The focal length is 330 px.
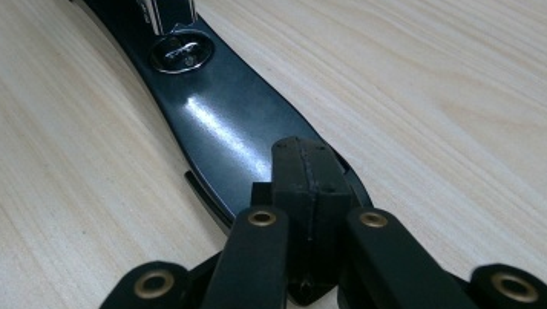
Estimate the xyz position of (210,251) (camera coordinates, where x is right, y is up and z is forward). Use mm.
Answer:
(-22, -34, 116)

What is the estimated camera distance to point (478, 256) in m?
0.118

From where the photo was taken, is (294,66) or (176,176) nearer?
(176,176)

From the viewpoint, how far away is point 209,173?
11.6cm

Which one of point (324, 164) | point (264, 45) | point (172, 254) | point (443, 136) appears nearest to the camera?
point (324, 164)

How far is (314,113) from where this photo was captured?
5.70 inches

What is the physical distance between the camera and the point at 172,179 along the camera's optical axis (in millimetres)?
129

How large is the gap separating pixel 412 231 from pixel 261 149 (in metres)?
0.063

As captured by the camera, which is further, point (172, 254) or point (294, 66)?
point (294, 66)

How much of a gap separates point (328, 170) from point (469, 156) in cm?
8.3

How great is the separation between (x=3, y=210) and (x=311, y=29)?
15.5 centimetres

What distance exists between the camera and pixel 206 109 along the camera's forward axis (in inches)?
5.02

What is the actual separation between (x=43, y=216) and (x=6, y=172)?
27 millimetres

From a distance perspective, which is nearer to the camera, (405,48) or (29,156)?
(29,156)

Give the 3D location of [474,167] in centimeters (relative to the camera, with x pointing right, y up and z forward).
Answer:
(8.1, -0.5, 13.5)

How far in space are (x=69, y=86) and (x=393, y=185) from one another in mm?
147

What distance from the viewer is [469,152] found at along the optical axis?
0.138 m

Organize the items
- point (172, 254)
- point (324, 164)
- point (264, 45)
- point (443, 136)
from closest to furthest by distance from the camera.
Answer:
point (324, 164) → point (172, 254) → point (443, 136) → point (264, 45)

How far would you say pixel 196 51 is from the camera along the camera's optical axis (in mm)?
140

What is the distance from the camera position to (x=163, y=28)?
130 millimetres

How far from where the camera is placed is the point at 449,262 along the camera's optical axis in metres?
0.117

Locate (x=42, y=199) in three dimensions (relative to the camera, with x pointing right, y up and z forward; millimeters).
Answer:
(-88, -17, 124)

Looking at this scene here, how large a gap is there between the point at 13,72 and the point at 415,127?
18.5cm
